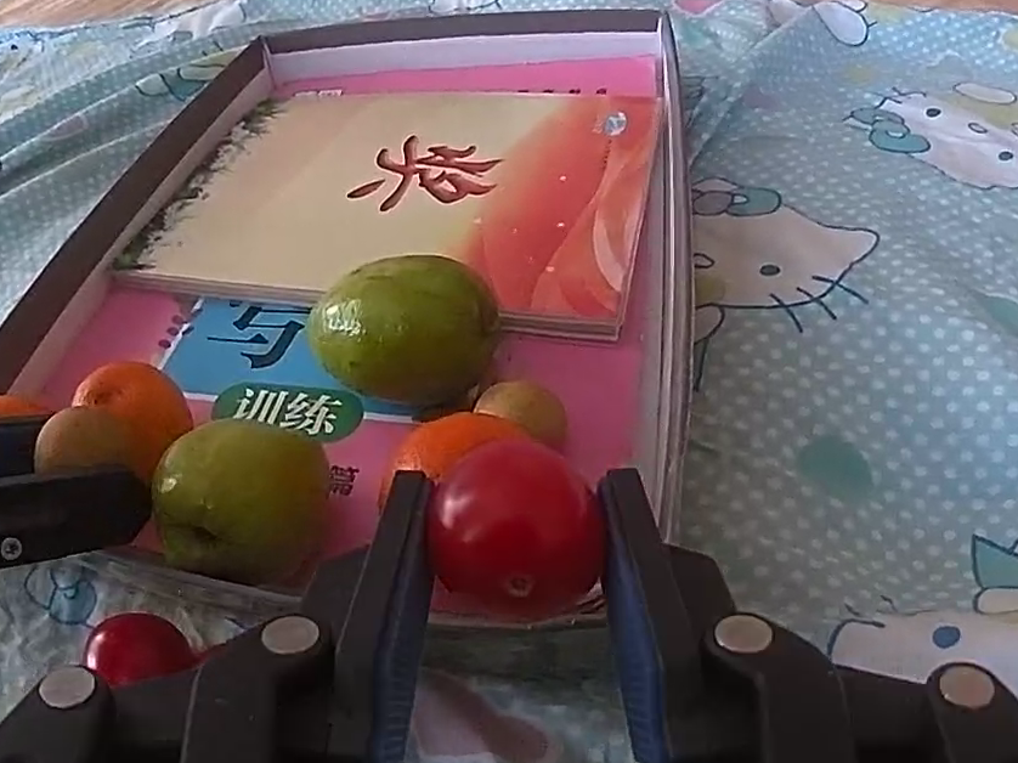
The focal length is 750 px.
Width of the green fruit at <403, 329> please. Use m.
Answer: 0.05
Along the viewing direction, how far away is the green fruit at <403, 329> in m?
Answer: 0.19
